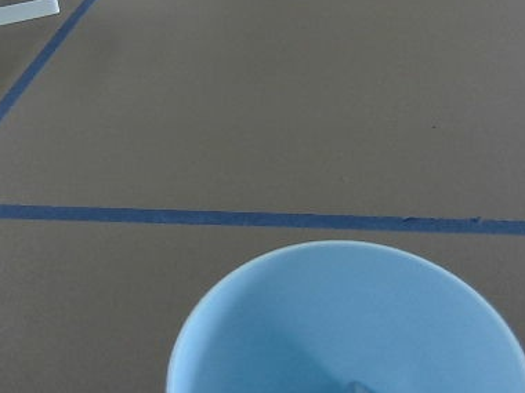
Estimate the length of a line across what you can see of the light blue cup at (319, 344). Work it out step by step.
Physical size ≈ 8.0 cm
Edges: (176, 344), (517, 344)
Size in the image = 517 - 176 = 341 px
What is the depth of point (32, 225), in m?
0.305
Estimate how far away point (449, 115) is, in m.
0.377
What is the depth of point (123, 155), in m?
0.352
